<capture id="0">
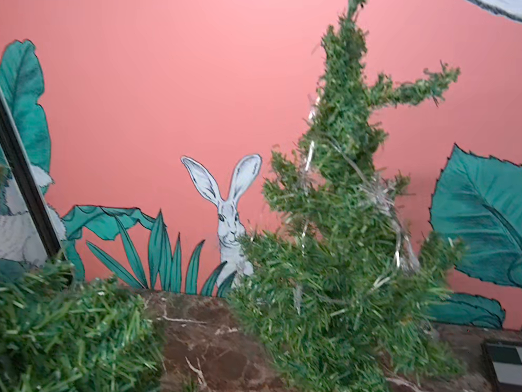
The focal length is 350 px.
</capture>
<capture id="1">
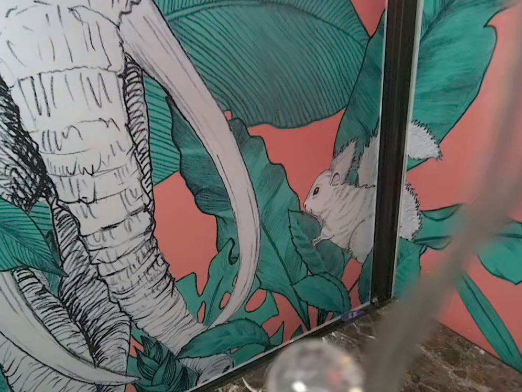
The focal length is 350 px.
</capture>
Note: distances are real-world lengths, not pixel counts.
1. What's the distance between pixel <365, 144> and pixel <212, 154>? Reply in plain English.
Straight line: 293 mm.
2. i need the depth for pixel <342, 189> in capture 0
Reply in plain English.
That's 316 mm.
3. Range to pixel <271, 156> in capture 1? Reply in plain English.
I'd say 548 mm.
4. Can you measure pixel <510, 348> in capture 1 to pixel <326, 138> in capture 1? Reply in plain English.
~410 mm
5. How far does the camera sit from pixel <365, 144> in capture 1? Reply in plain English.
Estimated at 650 mm.
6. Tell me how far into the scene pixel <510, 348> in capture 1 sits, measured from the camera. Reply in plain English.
575 mm or so.
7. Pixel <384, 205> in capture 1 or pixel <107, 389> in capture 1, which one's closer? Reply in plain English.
The closer one is pixel <107, 389> in capture 1.
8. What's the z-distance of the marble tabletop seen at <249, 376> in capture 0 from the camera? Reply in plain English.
It's 543 mm away.
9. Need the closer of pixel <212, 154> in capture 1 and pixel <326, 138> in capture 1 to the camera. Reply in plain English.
Pixel <212, 154> in capture 1 is nearer the lens.
